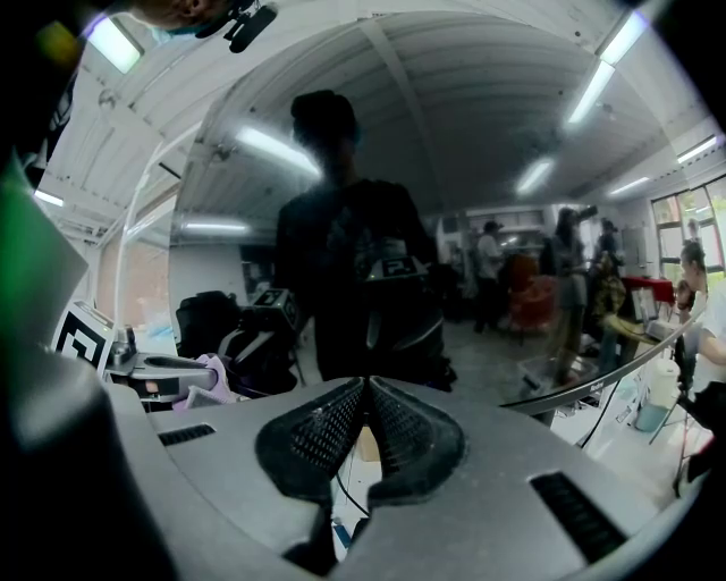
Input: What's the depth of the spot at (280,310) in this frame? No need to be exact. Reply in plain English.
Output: The depth is 24 centimeters.
